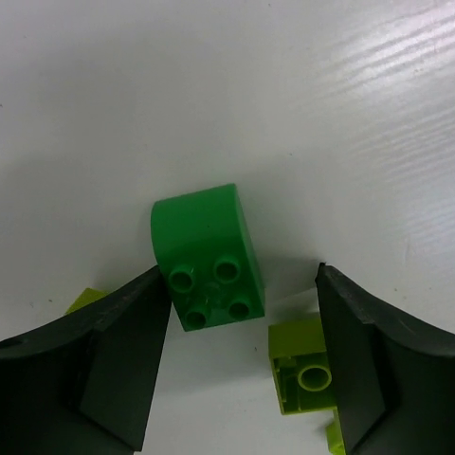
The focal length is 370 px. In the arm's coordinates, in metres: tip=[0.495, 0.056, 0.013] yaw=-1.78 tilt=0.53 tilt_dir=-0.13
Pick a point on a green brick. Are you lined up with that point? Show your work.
Green brick: at (201, 239)
Spot straight below the gripper: (243, 274)
Error right in the picture ≈ -0.011 m
Error up in the picture ≈ 0.024 m
Picture right, in the arm's axes = (cos(yaw), sin(yaw)) = (cos(-1.78), sin(-1.78)) = (-0.208, -0.978)
Picture up, in the arm's axes = (-sin(yaw), cos(yaw)) = (0.978, -0.208)
Move = error right × picture right + error up × picture up = -0.011 × (-0.208, -0.978) + 0.024 × (0.978, -0.208) = (0.026, 0.006) m
Target = tip + move = (0.495, 0.056) + (0.026, 0.006) = (0.521, 0.062) m
Distance to move = √(0.026² + 0.006²) = 0.027 m
Lined up (within 0.02 m)? 0.027 ≥ 0.02, so no
